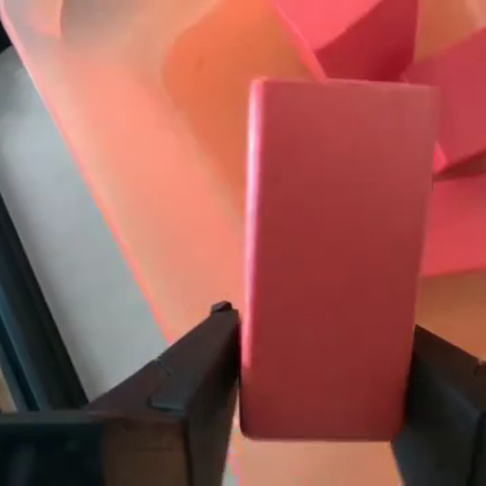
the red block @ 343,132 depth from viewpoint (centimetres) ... 7
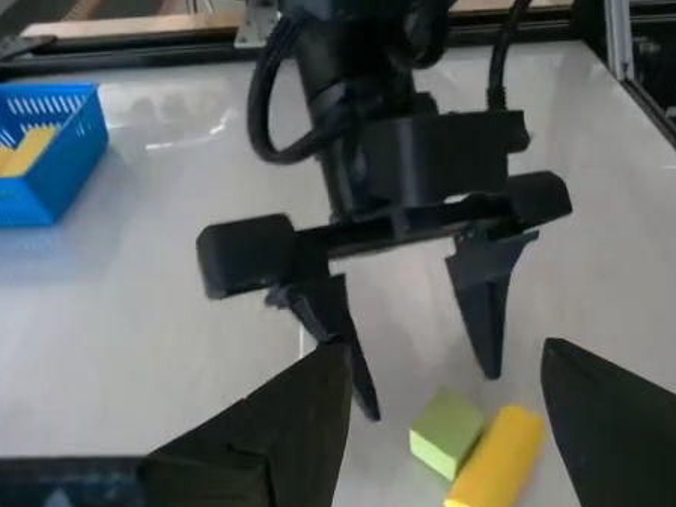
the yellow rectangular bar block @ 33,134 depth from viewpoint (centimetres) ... 45
